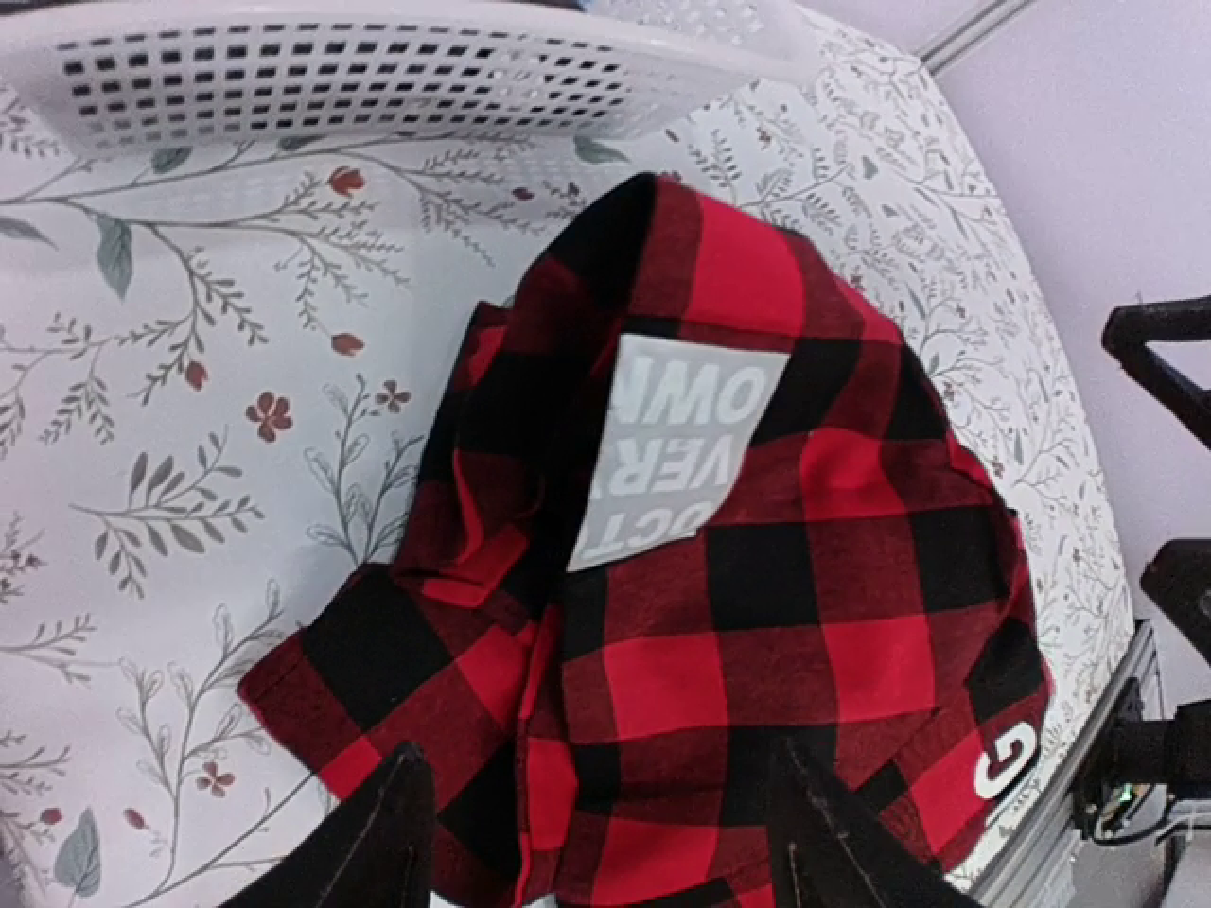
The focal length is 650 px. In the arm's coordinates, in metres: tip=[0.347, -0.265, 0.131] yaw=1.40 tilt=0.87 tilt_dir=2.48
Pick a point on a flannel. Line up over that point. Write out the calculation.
Flannel: at (759, 568)
Going straight down, the gripper lands at: (430, 701)
Error right in the image ≈ 0.099 m
Error up in the image ≈ 0.044 m
Image right, in the arm's axes = (cos(yaw), sin(yaw)) = (cos(1.40), sin(1.40)) = (0.170, 0.985)
Image up, in the arm's axes = (-sin(yaw), cos(yaw)) = (-0.985, 0.170)
Move = error right * image right + error up * image up = 0.099 * (0.170, 0.985) + 0.044 * (-0.985, 0.170) = (-0.027, 0.105) m
Goal = tip + move = (0.347, -0.265) + (-0.027, 0.105) = (0.320, -0.160) m
Length of the move = sqrt((-0.027)^2 + 0.105^2) = 0.108 m
Lined up to begin with (within 0.02 m)? 0.108 >= 0.02, so no
